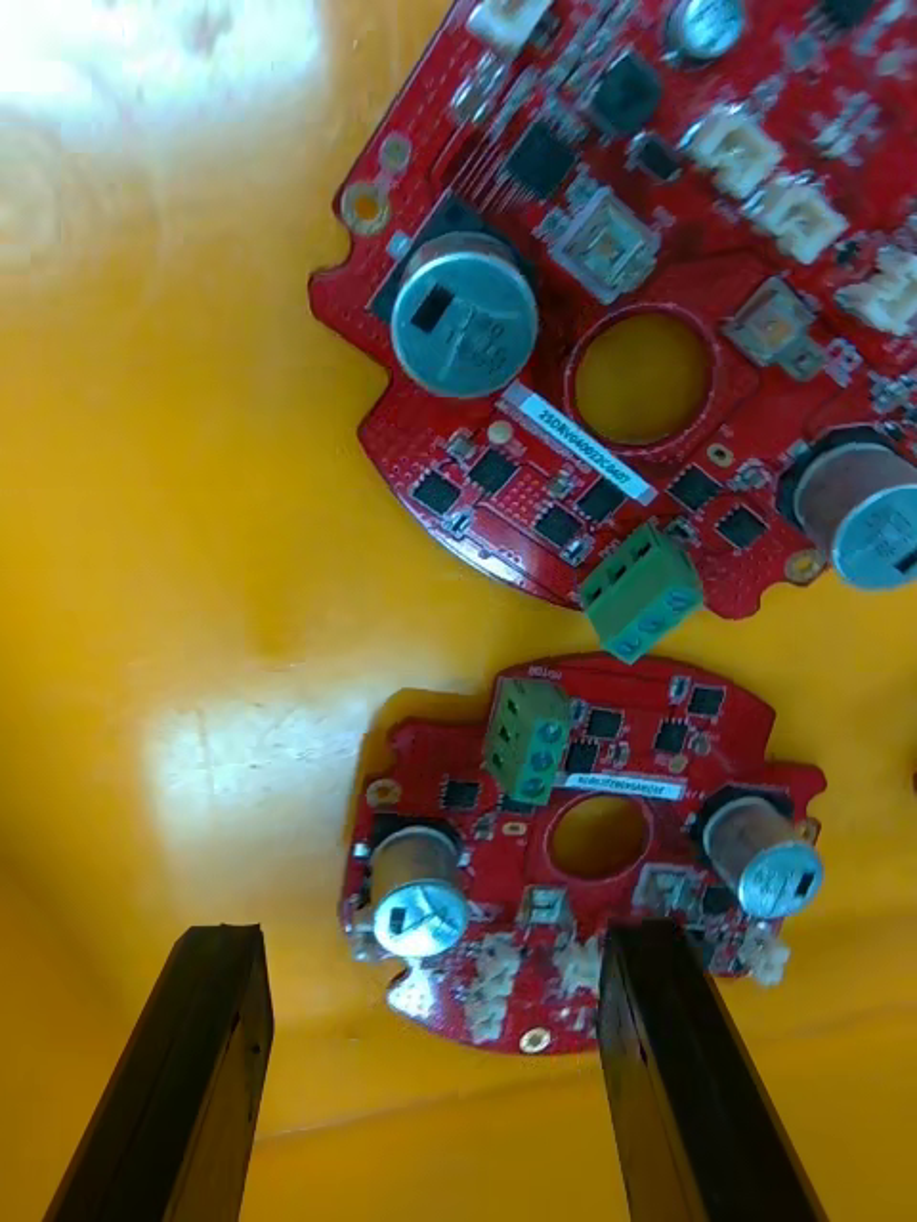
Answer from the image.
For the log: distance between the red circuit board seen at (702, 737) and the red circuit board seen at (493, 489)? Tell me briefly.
Roughly 6.4 cm in a straight line.
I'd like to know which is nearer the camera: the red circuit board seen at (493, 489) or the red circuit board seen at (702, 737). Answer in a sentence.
That's the red circuit board seen at (493, 489).
